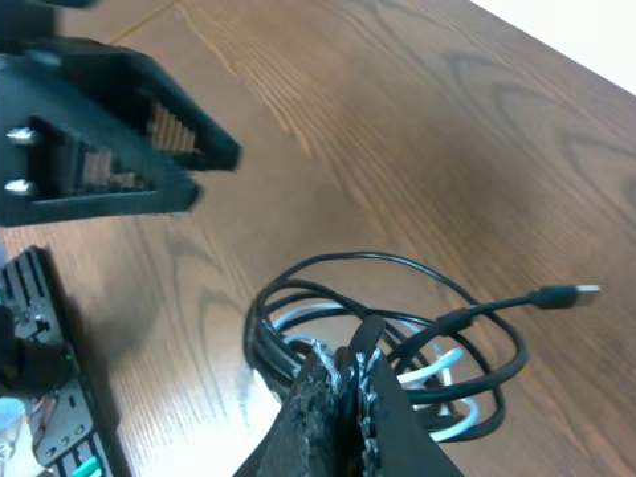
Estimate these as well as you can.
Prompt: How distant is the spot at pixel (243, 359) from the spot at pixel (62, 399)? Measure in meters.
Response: about 0.211 m

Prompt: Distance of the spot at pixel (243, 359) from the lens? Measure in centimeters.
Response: about 49.6 cm

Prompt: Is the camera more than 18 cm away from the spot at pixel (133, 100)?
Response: yes

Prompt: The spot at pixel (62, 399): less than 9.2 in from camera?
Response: no

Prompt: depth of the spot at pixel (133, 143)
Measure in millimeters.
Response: about 170 mm

